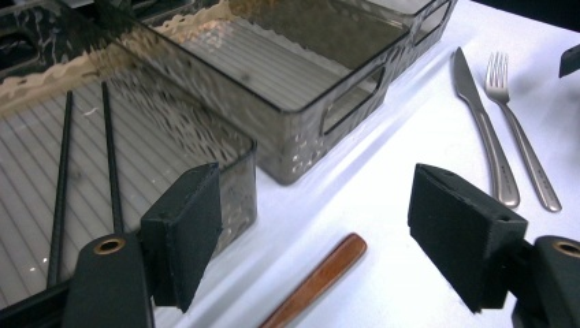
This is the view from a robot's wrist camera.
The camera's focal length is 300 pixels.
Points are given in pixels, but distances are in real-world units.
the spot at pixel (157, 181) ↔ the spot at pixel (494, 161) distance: 27.9 centimeters
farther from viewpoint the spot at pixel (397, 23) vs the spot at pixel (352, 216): the spot at pixel (397, 23)
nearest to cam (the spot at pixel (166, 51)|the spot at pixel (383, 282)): the spot at pixel (383, 282)
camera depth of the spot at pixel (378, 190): 23.4 centimeters
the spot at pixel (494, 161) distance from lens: 25.1 centimeters
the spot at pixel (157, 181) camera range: 22.9 centimeters
